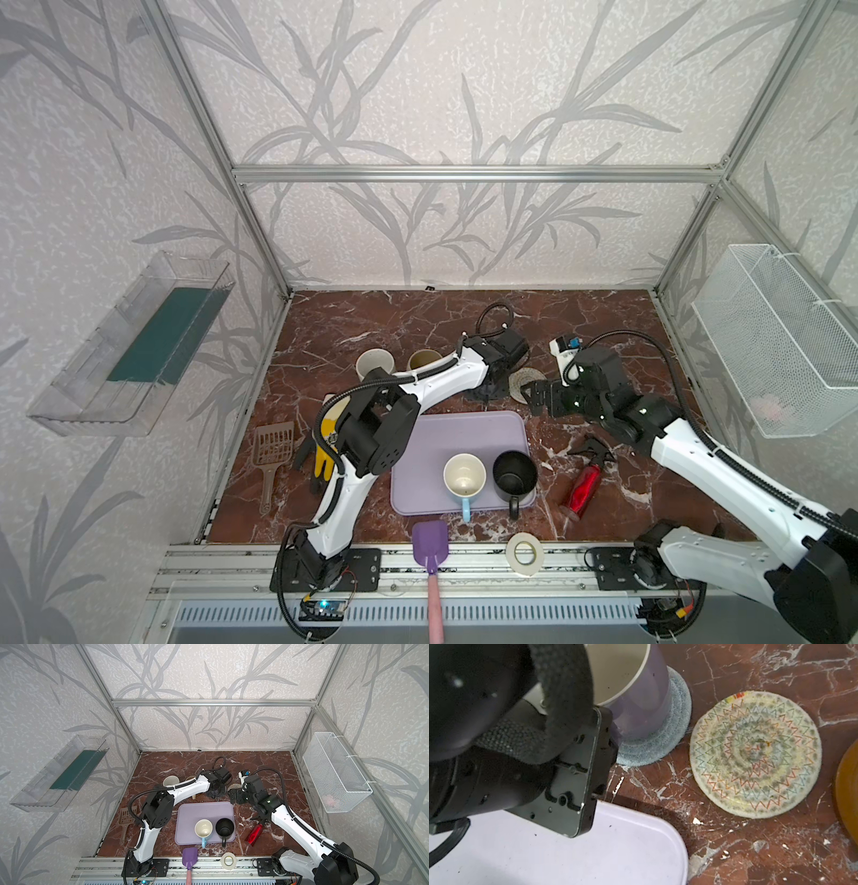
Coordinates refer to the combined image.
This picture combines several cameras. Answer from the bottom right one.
**Question:** Edge to edge, how wide is the beige coaster at (755,753)? (Unit: centimetres) Just the number.
**Answer:** 10.7

**Question:** So how far is the beige coaster at (755,753) from the grey-blue coaster at (670,727)? (Unit: centimetres) Just the number.
**Answer:** 7.8

**Question:** Pick the nearer of the grey-blue coaster at (670,727) and the lilac cup at (646,689).
**Answer:** lilac cup

